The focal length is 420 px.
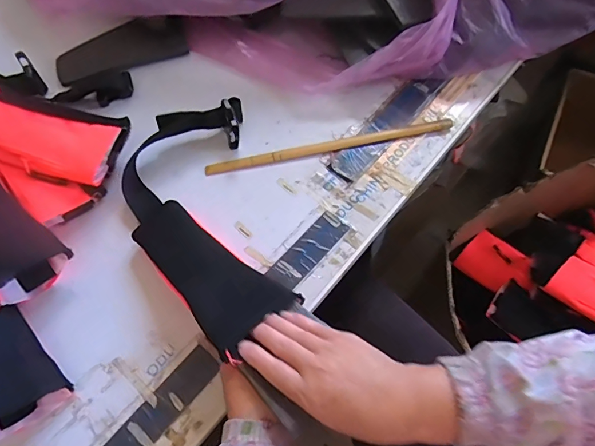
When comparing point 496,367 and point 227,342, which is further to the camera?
point 227,342

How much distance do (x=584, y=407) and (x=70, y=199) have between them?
56.9cm

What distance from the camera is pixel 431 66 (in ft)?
1.89

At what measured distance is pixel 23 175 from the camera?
0.53 meters

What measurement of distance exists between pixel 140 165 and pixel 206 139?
9.7 centimetres

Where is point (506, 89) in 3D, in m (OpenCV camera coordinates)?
(0.617, -0.394, 1.251)

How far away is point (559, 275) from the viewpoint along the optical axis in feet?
2.48

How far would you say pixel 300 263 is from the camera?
51.3cm

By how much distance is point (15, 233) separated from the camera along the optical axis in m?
0.50

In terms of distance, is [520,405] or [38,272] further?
[38,272]

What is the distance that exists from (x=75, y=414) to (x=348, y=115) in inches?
19.57

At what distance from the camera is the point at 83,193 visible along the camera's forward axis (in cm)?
54.3

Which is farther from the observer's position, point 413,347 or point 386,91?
point 386,91

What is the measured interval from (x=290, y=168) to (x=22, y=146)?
1.108 feet

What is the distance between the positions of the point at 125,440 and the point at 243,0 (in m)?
0.57

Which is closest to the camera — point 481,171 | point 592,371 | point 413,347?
point 592,371

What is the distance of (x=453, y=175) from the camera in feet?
3.83

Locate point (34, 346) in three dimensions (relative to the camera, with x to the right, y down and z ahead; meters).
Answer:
(-0.286, 0.135, 0.459)

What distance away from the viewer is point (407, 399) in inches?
13.33

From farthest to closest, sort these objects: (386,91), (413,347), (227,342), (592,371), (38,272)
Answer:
1. (386,91)
2. (413,347)
3. (38,272)
4. (227,342)
5. (592,371)

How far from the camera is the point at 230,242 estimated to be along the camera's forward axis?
53.0 cm

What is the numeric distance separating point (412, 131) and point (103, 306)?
0.46 metres

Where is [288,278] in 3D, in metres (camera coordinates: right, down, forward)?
(-0.010, 0.067, 0.505)
